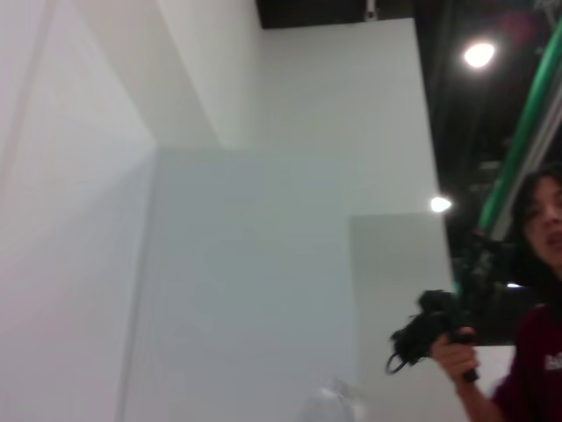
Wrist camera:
**How far does the camera sit from the surface at (x=431, y=29) (m)?**
3.74 m

**The person: less than 0.69 m from camera?**
No

**Is the surface at (x=557, y=362) or the surface at (x=386, y=256) the nearer one?**
The surface at (x=557, y=362)

